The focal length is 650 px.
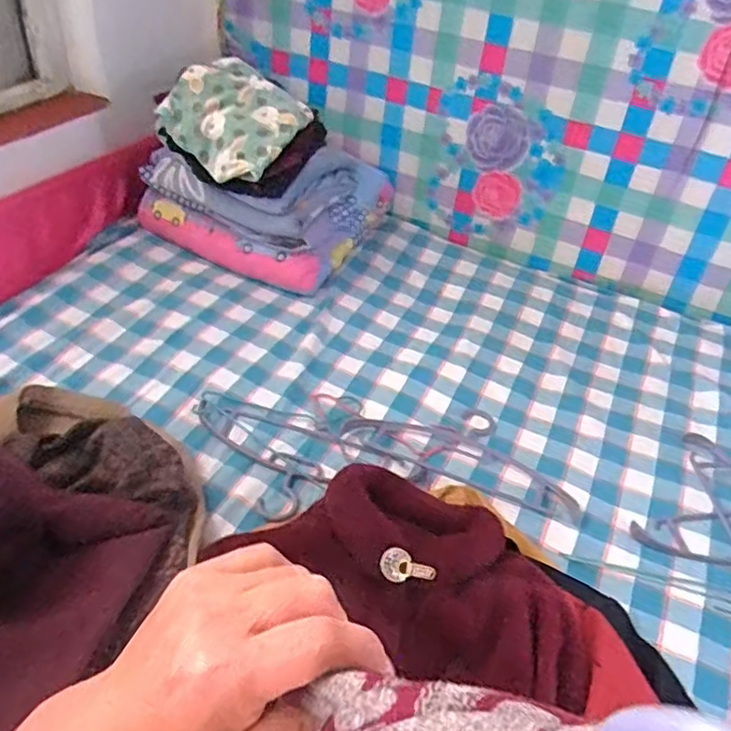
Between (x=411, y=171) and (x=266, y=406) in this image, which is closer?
(x=266, y=406)

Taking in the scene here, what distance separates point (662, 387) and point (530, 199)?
50.6 centimetres

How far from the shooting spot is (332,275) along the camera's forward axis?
140.6cm

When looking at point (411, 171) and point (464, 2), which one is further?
point (411, 171)

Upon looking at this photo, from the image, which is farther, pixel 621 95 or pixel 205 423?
pixel 621 95

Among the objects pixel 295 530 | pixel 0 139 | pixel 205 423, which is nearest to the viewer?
pixel 295 530

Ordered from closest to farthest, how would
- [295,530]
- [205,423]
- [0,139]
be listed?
[295,530] < [205,423] < [0,139]

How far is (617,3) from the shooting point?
115.9 cm

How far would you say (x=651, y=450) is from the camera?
43.38 inches

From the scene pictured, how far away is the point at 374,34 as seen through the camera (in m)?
1.405

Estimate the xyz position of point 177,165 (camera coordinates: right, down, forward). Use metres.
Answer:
(-0.395, -0.422, 1.363)

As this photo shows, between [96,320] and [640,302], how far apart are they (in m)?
1.131

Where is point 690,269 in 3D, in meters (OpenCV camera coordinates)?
(0.682, -0.202, 1.359)

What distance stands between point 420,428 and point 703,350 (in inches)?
24.32

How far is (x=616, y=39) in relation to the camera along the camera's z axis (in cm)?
119.0

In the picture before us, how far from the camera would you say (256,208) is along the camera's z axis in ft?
4.259

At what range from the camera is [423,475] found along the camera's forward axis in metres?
1.046

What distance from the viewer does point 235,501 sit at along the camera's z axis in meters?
0.966

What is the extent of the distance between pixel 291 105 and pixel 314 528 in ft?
2.841

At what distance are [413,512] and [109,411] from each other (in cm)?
52.0

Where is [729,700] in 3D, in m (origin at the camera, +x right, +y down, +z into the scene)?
(0.451, 0.415, 0.804)

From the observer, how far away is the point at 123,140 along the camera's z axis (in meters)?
1.508

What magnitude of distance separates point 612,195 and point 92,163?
1.090m
